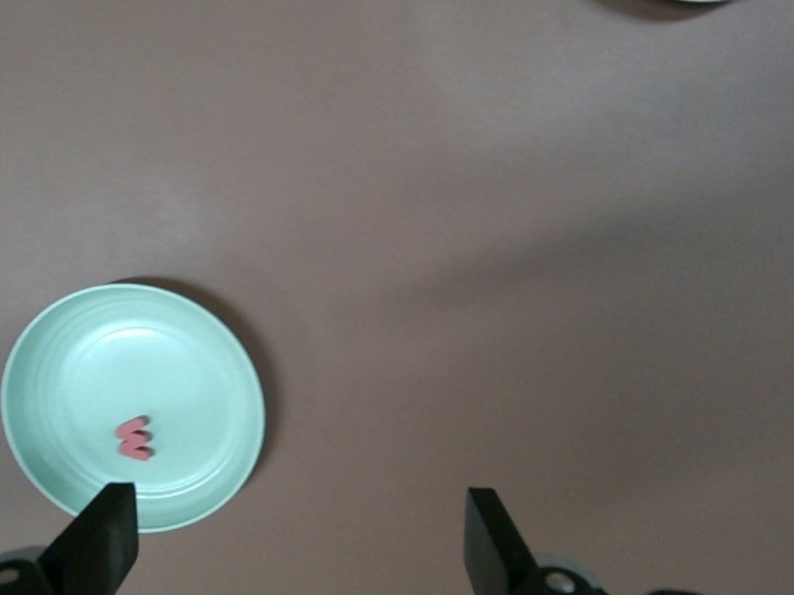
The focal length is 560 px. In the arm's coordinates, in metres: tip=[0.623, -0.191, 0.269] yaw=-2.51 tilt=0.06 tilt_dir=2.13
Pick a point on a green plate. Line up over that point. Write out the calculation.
Green plate: pixel (117, 355)
Spot straight below the gripper: (325, 332)
Gap right in the picture: about -0.163 m
Gap up in the picture: about -0.015 m
Picture right, in the arm's axes = (cos(yaw), sin(yaw)) = (cos(-2.51), sin(-2.51)) = (-0.807, -0.590)
Picture up, in the arm's axes = (-sin(yaw), cos(yaw)) = (0.590, -0.807)
Move = gap right * picture right + gap up * picture up = -0.163 * (-0.807, -0.590) + (-0.015) * (0.590, -0.807) = (0.123, 0.108) m
New position = tip + move = (0.623, -0.191) + (0.123, 0.108) = (0.746, -0.083) m
Length of the move = sqrt(0.123^2 + 0.108^2) = 0.164 m
Lined up before the move (within 0.02 m)? 0.164 >= 0.02, so no
